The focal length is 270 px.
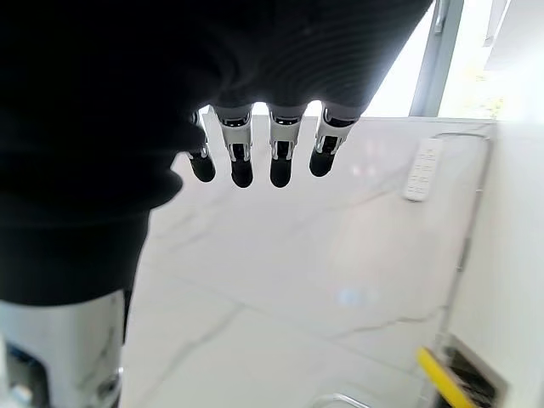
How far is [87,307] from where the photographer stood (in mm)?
64

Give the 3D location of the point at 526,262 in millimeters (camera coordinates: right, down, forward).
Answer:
(445, 73, 444)

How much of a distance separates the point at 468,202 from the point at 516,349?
54.2 centimetres

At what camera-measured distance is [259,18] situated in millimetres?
61

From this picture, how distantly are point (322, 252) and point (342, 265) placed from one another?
0.272 feet

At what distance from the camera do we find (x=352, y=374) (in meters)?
0.876

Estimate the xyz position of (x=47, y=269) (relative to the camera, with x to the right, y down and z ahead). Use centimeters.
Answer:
(-4.5, 1.1, 5.7)

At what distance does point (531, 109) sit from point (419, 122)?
336 mm

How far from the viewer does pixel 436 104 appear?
99.1 cm

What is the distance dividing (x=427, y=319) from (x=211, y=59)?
3.211 feet

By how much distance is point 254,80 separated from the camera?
0.257 ft

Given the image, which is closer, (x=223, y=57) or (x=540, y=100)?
(x=223, y=57)

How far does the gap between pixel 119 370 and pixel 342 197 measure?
959mm

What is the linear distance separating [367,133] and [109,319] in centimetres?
104.1

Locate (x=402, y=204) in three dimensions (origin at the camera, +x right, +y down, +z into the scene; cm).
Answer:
(47.2, -4.5, 88.8)

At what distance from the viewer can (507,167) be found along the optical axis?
2.129 feet

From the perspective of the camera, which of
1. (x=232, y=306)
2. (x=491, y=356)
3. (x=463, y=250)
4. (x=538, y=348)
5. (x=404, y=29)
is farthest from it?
(x=232, y=306)

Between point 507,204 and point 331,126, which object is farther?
point 507,204

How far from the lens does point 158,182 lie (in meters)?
0.064

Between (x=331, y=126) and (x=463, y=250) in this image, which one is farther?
(x=463, y=250)

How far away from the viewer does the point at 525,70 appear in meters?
0.670

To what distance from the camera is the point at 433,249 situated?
83.5 cm

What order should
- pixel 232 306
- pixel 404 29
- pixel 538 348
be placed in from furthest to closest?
pixel 232 306, pixel 538 348, pixel 404 29
